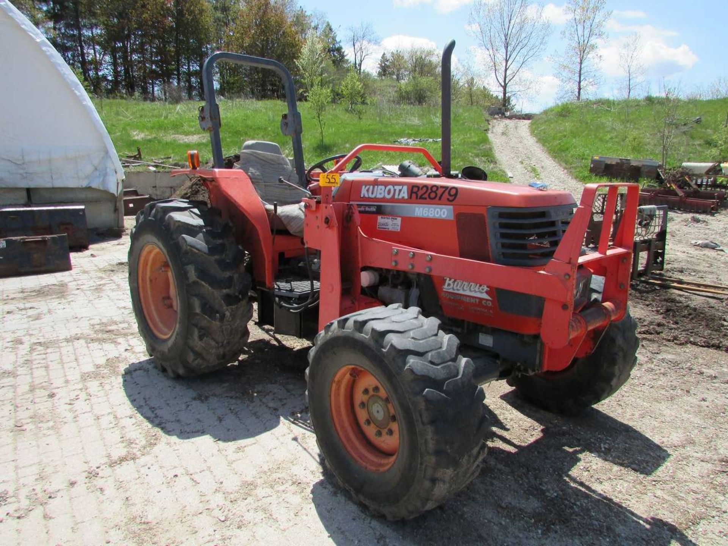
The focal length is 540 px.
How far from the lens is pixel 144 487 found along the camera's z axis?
2.85 metres

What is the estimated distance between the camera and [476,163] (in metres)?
18.2

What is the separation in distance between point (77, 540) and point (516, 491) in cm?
214

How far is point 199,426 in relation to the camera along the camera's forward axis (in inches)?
137

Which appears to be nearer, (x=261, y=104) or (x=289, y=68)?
(x=261, y=104)

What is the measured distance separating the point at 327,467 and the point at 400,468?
733 millimetres

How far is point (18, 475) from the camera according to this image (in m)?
2.95

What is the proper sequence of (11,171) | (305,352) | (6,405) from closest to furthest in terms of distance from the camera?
(6,405) < (305,352) < (11,171)

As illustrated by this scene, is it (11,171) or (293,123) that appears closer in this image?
(293,123)

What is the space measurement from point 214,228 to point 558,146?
20.1 meters

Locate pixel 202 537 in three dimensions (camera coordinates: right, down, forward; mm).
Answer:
(-742, 1211, 2498)

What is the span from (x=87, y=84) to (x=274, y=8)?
929 inches

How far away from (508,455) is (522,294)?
3.49ft

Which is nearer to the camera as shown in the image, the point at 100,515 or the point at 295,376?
the point at 100,515

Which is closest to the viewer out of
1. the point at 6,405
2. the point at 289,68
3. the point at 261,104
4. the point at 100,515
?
the point at 100,515

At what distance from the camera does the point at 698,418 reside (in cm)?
374

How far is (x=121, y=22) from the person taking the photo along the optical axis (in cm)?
3794

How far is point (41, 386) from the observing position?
404 cm

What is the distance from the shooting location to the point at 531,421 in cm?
366

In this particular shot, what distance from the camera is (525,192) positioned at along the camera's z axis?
279 centimetres

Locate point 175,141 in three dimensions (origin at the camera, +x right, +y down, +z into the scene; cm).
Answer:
(-695, -483, 2006)

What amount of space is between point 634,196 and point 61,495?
133 inches

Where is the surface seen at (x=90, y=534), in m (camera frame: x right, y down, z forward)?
(-1.26, 1.20, 2.50)
